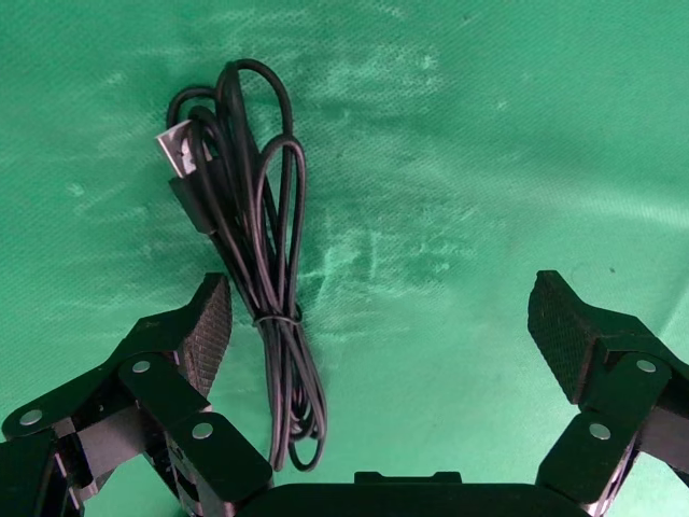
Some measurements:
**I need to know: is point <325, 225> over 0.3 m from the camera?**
no

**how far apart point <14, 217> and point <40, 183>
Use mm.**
Straight line: 14 mm.

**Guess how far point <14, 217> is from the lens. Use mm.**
Looks like 141 mm.

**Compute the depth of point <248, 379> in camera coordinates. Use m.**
0.181 m.

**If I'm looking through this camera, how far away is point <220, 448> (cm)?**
7.9 cm from the camera.

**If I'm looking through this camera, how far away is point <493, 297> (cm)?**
Somewhere near 18.9 cm.

